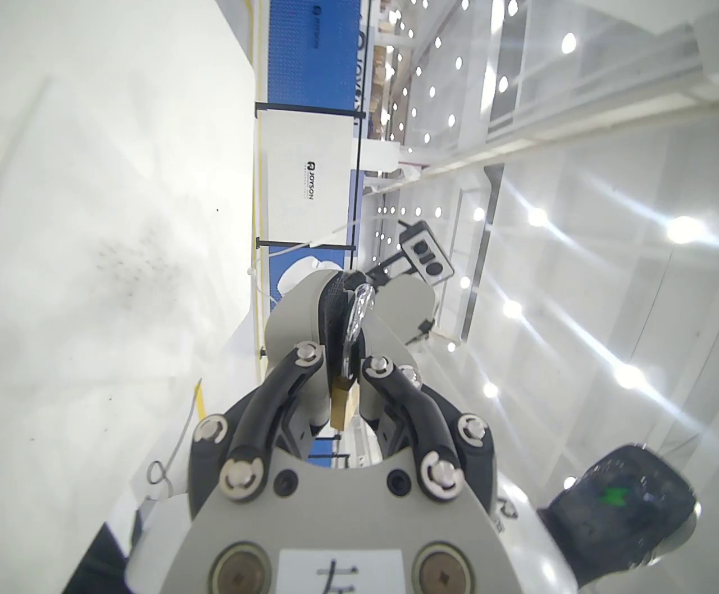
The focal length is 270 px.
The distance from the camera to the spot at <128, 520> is 70.3cm.
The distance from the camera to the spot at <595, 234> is 593.4cm.
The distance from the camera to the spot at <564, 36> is 489.0cm.
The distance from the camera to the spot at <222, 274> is 52.9cm.
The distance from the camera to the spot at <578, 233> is 627.4cm.
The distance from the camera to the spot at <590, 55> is 460.7cm.
